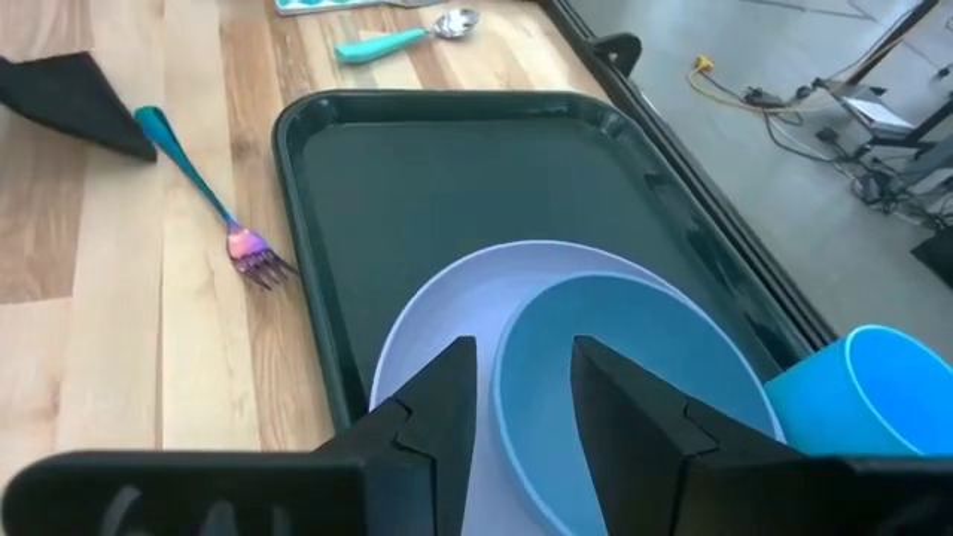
lateral move to align with the blue bowl @ (614, 307): 7 cm right
the light blue cup @ (861, 399) relative offset (hand frame): 20 cm right / 10 cm down / 12 cm forward
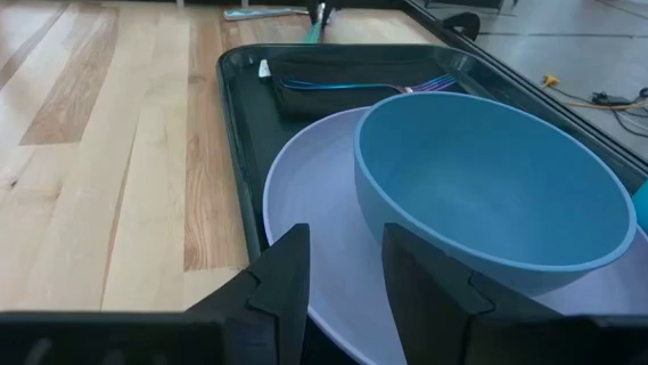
lateral move to align with the bowl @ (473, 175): 11 cm right
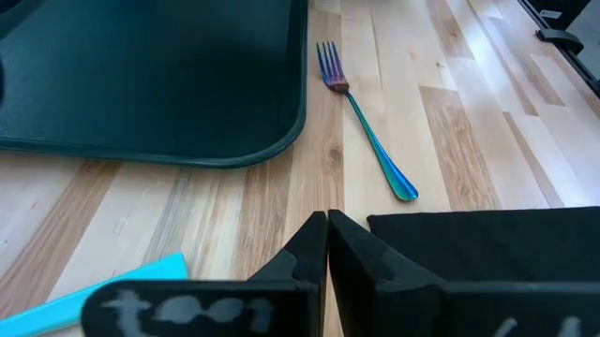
lateral move to align with the fork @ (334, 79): 2 cm right
